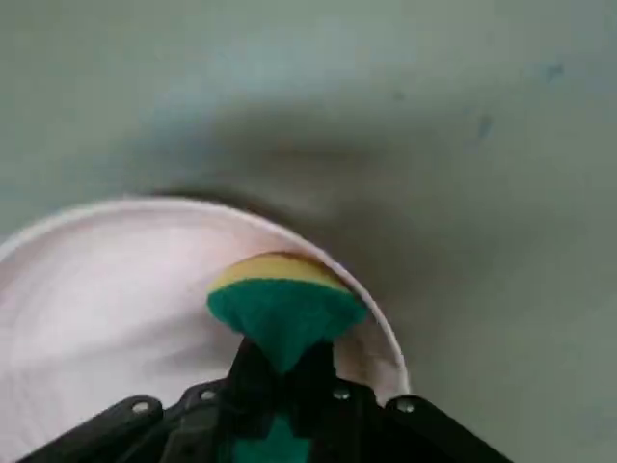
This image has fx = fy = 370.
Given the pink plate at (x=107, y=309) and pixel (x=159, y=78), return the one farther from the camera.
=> pink plate at (x=107, y=309)
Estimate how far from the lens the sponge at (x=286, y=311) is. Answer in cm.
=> 13.3
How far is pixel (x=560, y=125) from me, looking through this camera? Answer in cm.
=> 15.0
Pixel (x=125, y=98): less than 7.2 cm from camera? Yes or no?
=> No
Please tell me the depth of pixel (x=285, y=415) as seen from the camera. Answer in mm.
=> 112
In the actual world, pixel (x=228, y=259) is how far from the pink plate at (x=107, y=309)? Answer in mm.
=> 61
